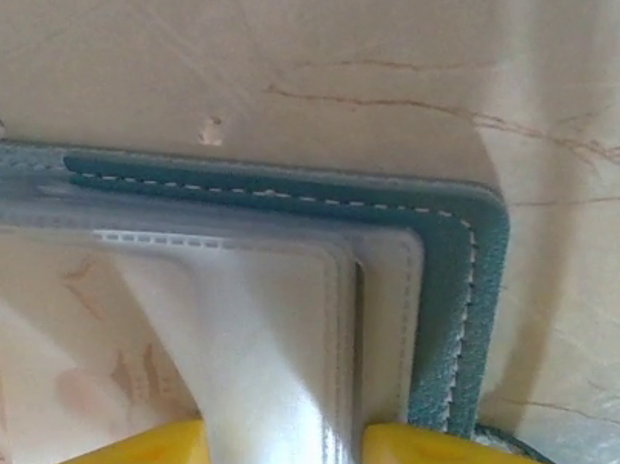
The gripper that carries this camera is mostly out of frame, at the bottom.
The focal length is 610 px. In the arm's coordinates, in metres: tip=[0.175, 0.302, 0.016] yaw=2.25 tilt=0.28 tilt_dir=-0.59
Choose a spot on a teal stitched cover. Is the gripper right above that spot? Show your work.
Teal stitched cover: at (456, 218)
Spot straight below the gripper: (293, 449)
Gap right in the image ≈ 0.018 m
Gap up in the image ≈ 0.042 m
Image right, in the arm's axes = (cos(yaw), sin(yaw)) = (cos(2.25), sin(2.25)) = (-0.628, 0.778)
Image up, in the arm's axes = (-sin(yaw), cos(yaw)) = (-0.778, -0.628)
Move = gap right × image right + gap up × image up = 0.018 × (-0.628, 0.778) + 0.042 × (-0.778, -0.628) = (-0.044, -0.012) m
Target = tip + move = (0.175, 0.302) + (-0.044, -0.012) = (0.131, 0.290) m
Distance to move = √((-0.044)² + (-0.012)²) = 0.046 m
Lined up (within 0.02 m)? 0.046 ≥ 0.02, so no
